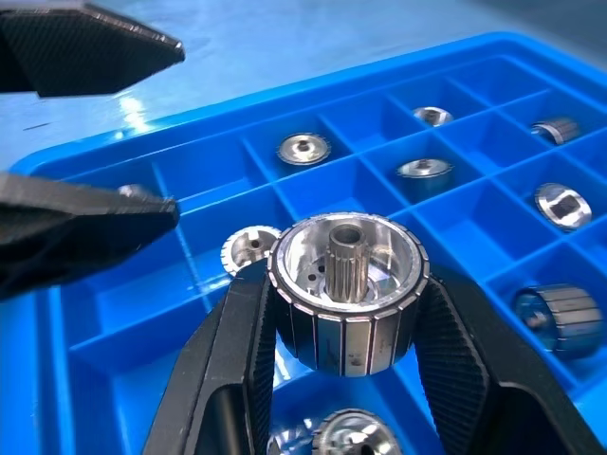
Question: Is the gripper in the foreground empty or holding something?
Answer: It is holding a round metal part.

Question: Estimate the camera's range to the metal roller located at 347,292.
Answer: The camera is separated from the metal roller located at 347,292 by 8.0 centimeters.

Question: what is distance of the surface at 176,53 to the camera
Answer: In this image, the depth of the surface at 176,53 is roughly 11.8 centimeters.

Question: Report the depth value at the surface at 33,332.
Answer: The surface at 33,332 sits 13.4 centimeters from the camera.

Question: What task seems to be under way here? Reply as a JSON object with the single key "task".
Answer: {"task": "picking or placing metal parts in a divided blue tray"}

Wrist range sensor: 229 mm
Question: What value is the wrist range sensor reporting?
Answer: 229 mm

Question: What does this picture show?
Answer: A dark gripper holds a round metal part with a toothed shaft in its center, above a blue divided tray with more metal parts in some of its compartments.

